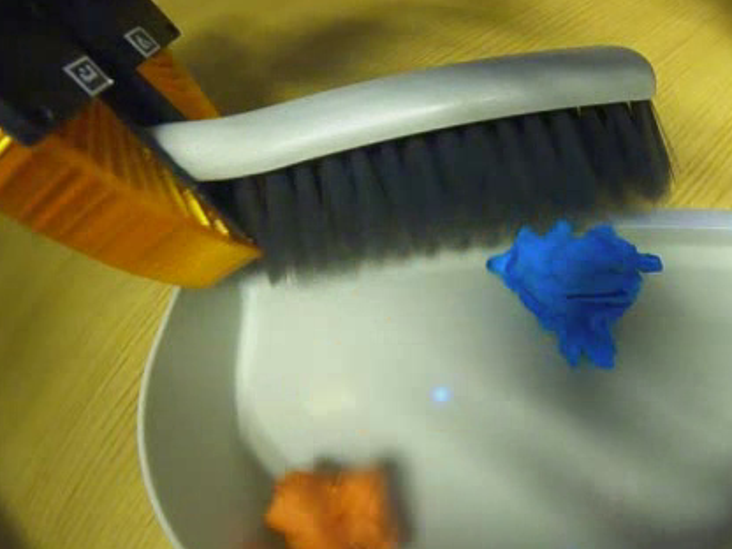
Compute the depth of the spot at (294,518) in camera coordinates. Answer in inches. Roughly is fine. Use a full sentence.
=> The spot at (294,518) sits 6 inches from the camera.
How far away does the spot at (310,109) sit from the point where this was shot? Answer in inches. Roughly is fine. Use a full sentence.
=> The depth of the spot at (310,109) is 6 inches.
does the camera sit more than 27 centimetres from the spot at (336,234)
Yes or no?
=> no
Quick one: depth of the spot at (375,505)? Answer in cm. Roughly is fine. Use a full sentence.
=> The spot at (375,505) appears at a camera distance of 15 centimetres.
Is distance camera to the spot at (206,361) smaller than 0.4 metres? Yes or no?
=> yes
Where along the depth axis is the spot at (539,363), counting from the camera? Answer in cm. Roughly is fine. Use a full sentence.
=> The spot at (539,363) has a depth from the camera of 16 centimetres.
